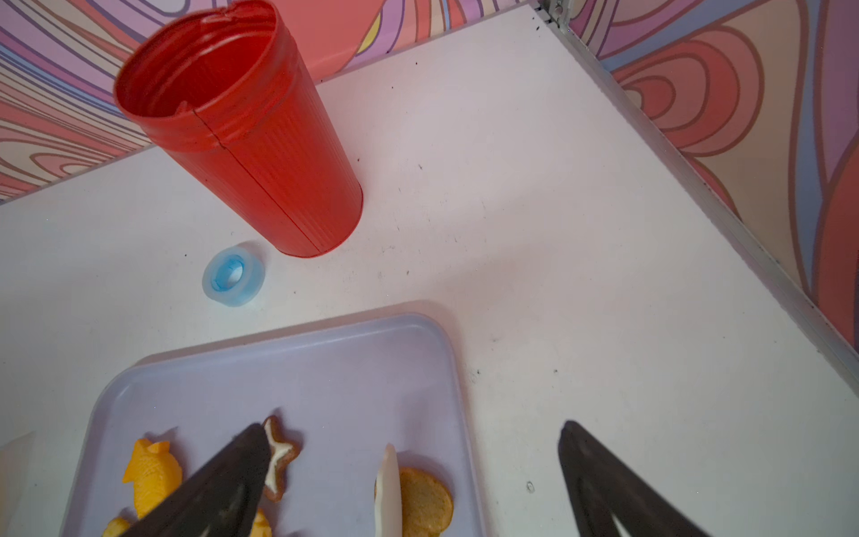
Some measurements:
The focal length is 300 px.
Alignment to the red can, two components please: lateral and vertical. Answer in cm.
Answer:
10 cm left, then 9 cm up
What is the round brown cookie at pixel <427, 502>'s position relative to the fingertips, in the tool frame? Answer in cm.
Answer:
1 cm right, then 13 cm down, then 5 cm forward
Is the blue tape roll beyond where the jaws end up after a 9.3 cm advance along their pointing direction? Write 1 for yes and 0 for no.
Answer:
1
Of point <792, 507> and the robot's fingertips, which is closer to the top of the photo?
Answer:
the robot's fingertips
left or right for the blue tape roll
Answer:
left
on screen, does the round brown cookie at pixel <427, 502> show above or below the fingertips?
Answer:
below
